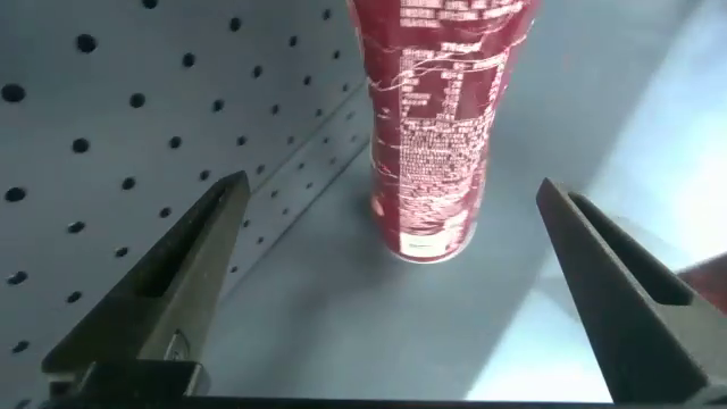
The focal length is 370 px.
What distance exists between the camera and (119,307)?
76 millimetres

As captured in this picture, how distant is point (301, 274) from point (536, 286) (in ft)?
0.488

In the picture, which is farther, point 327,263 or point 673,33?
point 673,33

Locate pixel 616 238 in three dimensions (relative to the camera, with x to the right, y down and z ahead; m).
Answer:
(0.067, 0.008, 0.097)

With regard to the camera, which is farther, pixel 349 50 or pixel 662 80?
pixel 662 80

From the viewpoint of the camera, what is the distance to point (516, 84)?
0.322 metres

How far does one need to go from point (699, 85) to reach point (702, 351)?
34.7 cm

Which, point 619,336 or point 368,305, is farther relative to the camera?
point 368,305

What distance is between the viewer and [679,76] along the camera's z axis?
1.029 ft

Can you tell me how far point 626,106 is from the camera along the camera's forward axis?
0.987 ft

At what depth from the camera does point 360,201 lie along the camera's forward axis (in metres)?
0.268

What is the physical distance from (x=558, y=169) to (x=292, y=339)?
221 mm

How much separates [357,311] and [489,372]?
0.082 metres

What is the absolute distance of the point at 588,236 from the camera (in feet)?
0.323

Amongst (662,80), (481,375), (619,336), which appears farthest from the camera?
(662,80)

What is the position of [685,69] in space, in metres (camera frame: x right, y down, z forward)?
(0.279, -0.121, 0.317)

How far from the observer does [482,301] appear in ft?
0.743

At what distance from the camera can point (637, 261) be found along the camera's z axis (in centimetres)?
9.0

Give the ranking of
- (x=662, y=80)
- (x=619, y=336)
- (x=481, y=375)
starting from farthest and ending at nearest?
(x=662, y=80) → (x=481, y=375) → (x=619, y=336)

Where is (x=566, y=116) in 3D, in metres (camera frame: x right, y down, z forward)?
(0.165, -0.076, 0.299)

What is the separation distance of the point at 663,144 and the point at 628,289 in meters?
0.264

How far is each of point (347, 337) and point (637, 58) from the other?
13.79 inches

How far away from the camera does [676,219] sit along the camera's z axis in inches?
9.61
